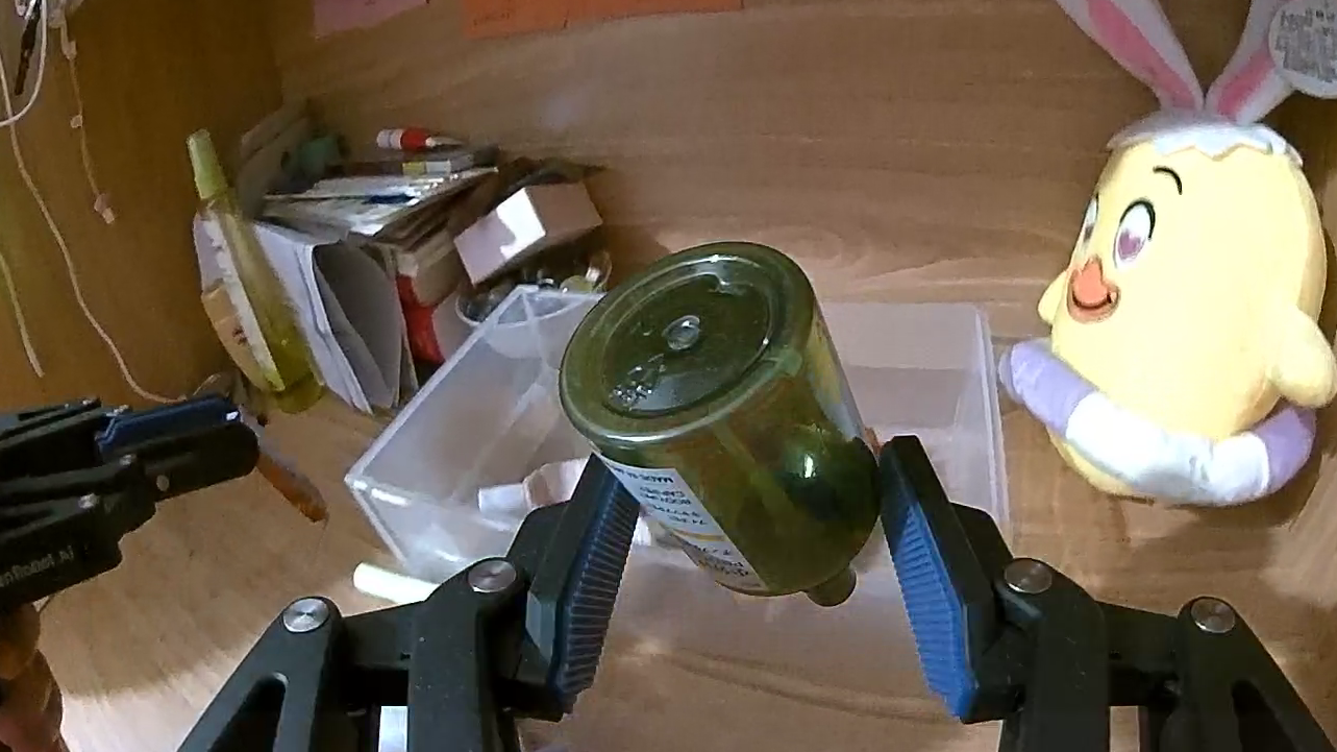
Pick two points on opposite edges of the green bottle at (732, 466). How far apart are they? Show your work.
Actual size ≈ 5.9 cm
Endpoints: (656, 264), (780, 593)
Size in the image = sqrt((780 - 656)^2 + (593 - 264)^2) = 352 px
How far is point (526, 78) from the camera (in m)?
0.41
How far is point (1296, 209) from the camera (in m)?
0.18
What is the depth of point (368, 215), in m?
0.34
